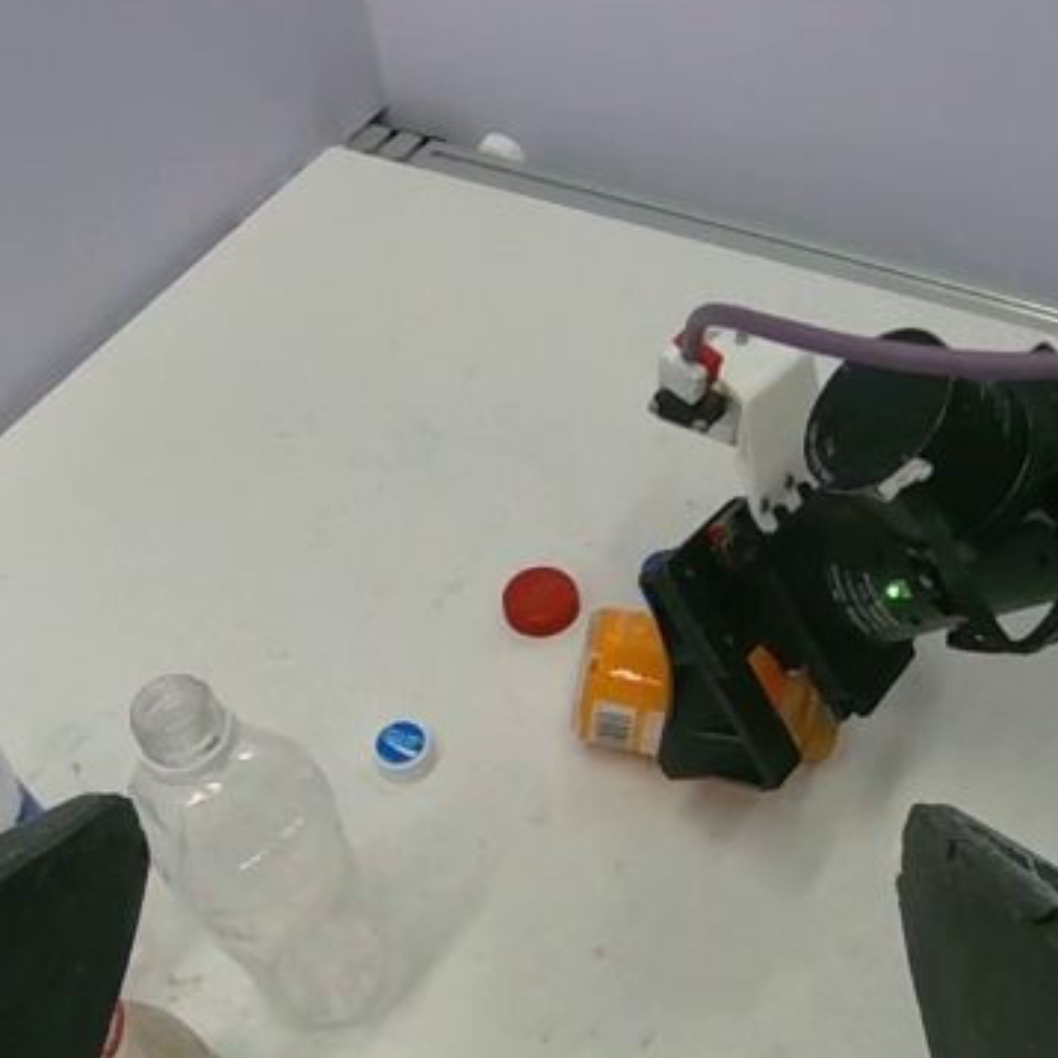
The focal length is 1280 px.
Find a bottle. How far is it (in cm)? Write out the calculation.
Pixel: (249, 843)
Edges: (170, 880), (339, 818)
Apparent span = √((339 - 170)² + (880 - 818)²) = 180 px
Physical span ≈ 6.2 cm
Depth = focal length × physical span / apparent span = 1280 × 6.2 / 180 = 44.1 cm
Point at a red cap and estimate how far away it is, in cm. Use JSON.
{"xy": [545, 604], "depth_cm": 67.0}
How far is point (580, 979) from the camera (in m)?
0.553
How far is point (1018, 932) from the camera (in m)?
0.111
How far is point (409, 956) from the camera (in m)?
0.567
